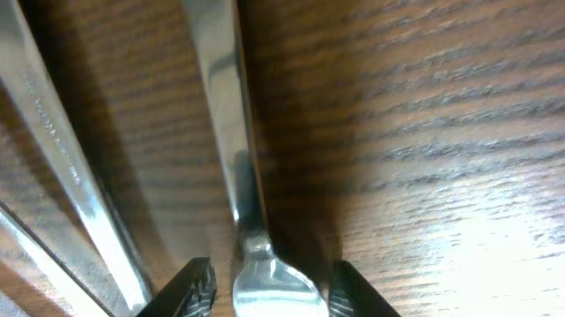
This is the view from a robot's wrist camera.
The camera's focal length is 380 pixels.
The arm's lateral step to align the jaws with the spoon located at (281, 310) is 0.4 centimetres right.
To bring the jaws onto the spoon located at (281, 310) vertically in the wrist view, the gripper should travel 1.0 centimetres down.
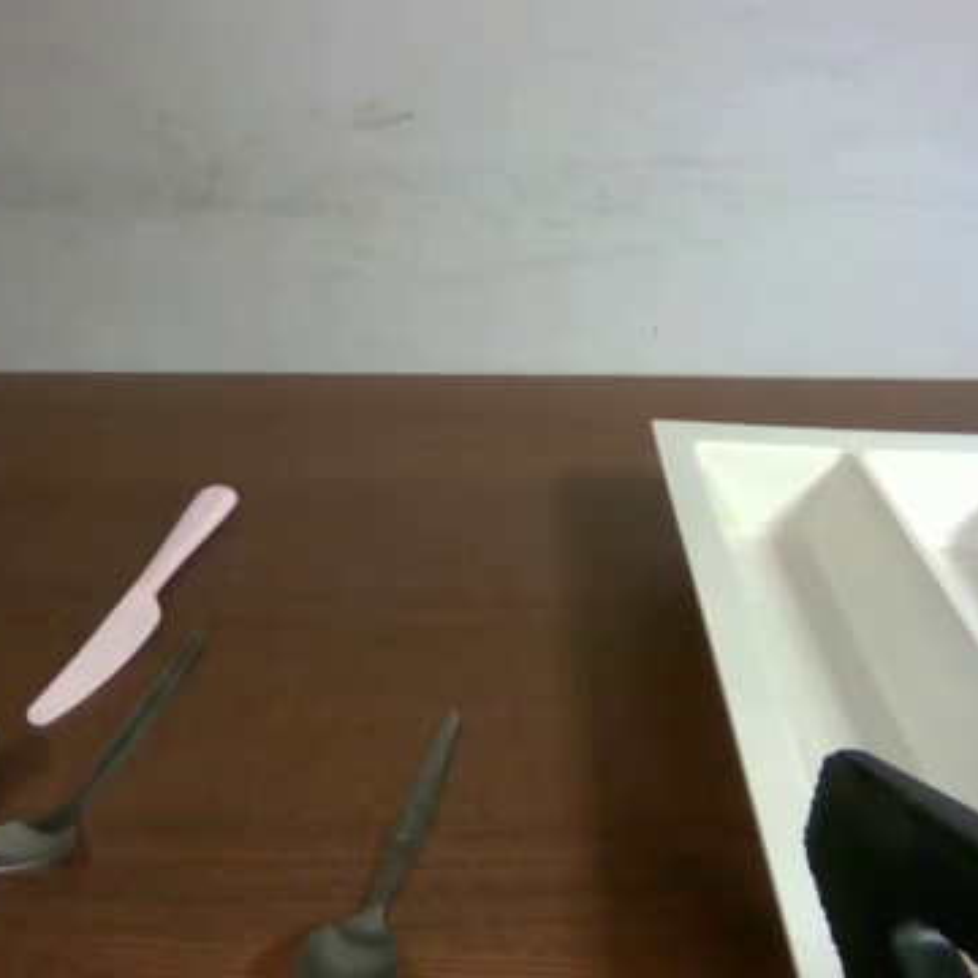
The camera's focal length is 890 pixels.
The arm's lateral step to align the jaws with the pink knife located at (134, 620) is 11.5 centimetres left.
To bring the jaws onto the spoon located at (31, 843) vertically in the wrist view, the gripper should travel 15.2 centimetres down.
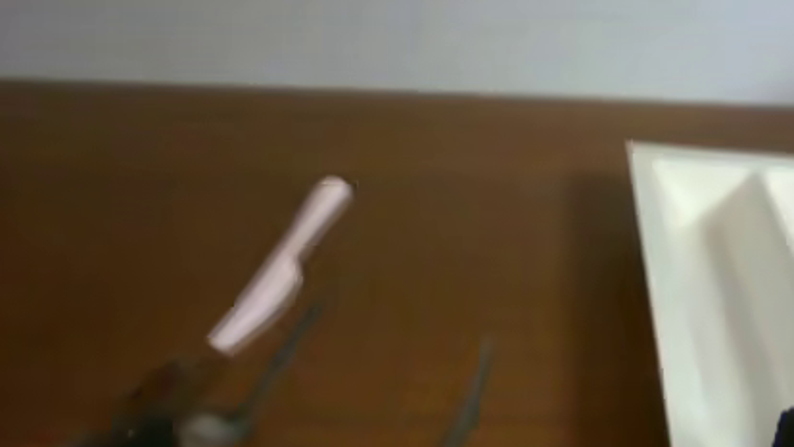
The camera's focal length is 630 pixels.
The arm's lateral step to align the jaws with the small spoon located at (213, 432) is 13.6 centimetres left.
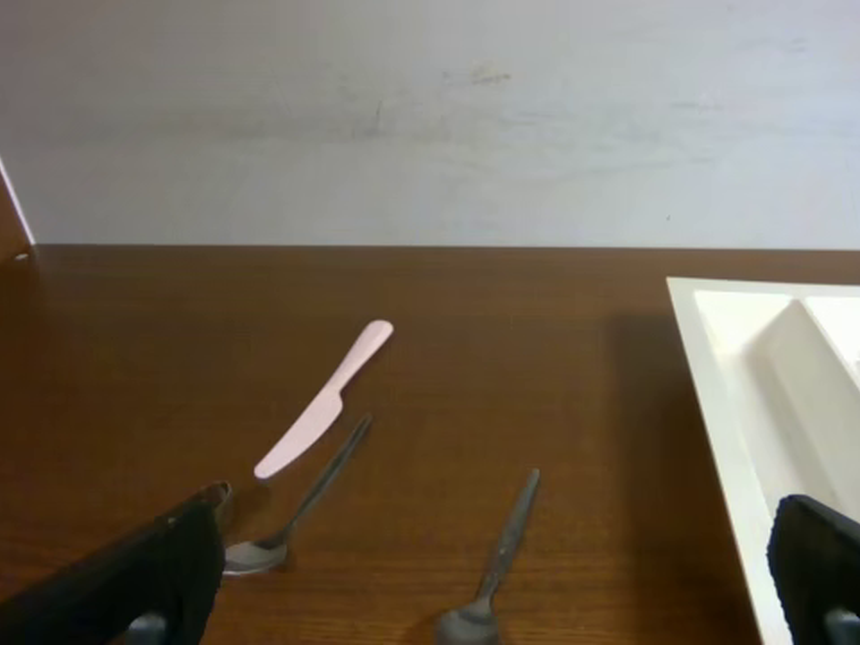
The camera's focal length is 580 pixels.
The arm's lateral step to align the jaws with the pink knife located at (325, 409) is 11.5 centimetres left.
